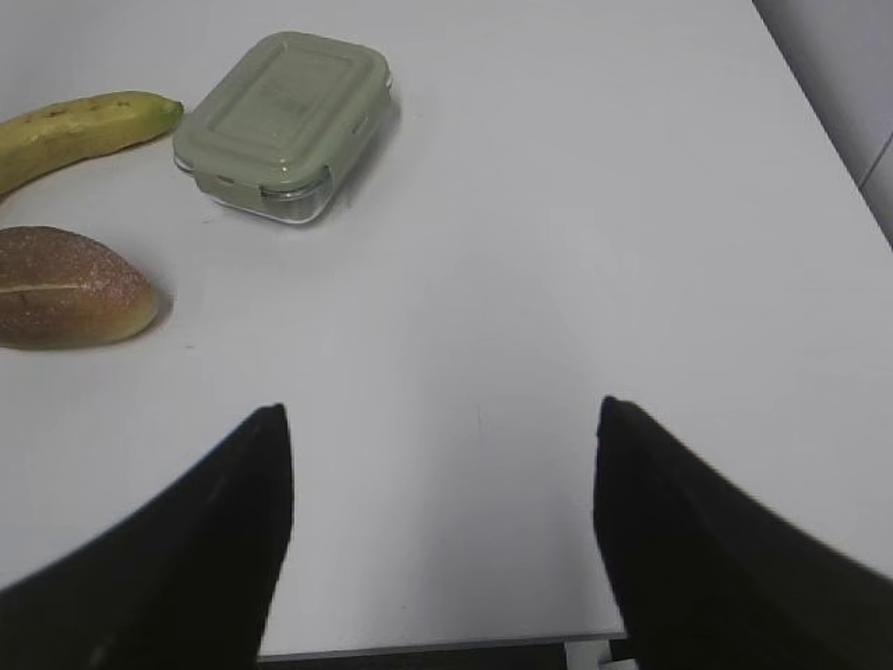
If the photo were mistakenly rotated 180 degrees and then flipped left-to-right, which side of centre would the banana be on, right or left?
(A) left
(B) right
A
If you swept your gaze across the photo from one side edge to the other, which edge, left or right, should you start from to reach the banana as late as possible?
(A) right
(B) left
A
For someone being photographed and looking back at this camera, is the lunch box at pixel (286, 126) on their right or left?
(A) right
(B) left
A
